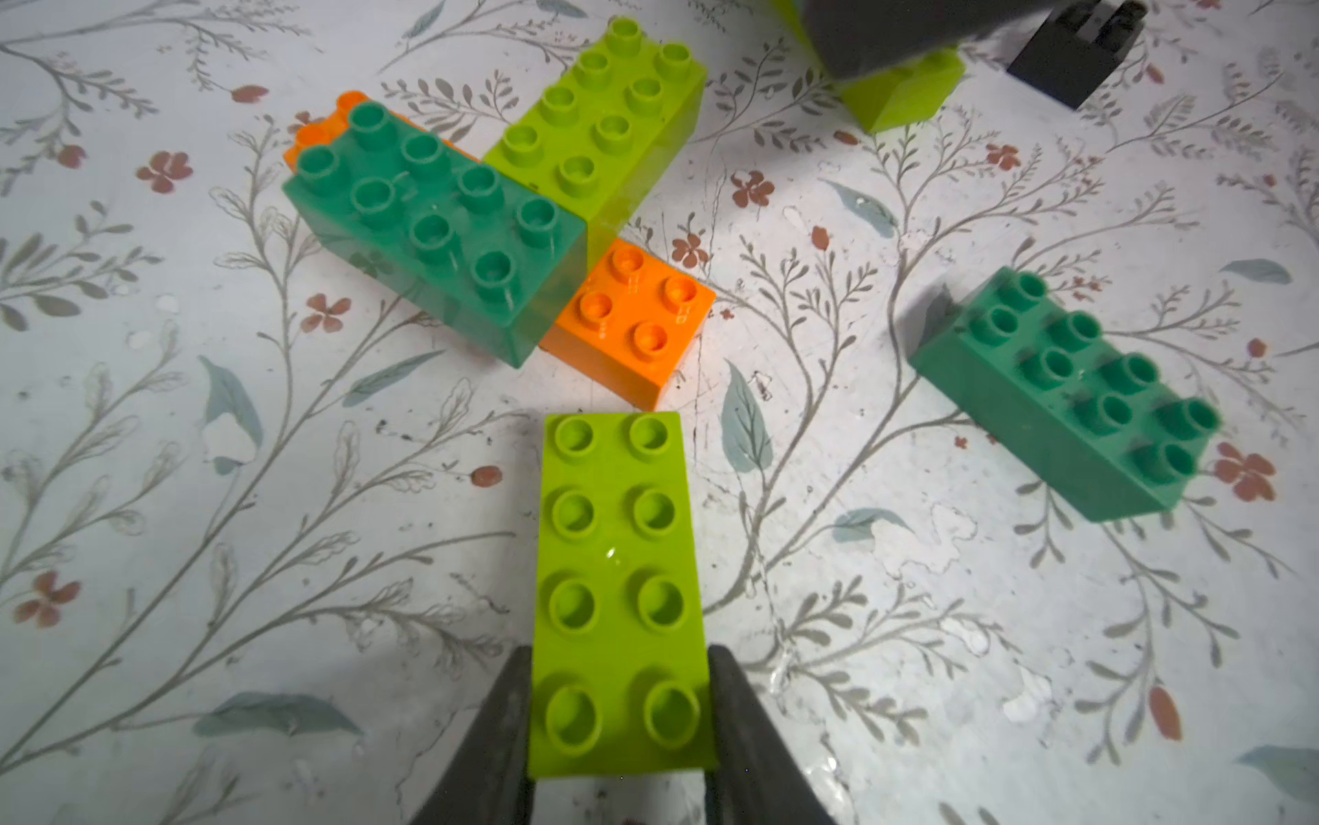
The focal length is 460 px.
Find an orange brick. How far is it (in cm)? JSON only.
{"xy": [625, 331], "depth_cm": 11.4}
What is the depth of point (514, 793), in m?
0.068
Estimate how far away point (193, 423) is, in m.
0.121
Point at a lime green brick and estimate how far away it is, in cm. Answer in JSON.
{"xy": [620, 672], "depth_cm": 7.8}
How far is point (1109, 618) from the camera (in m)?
0.116
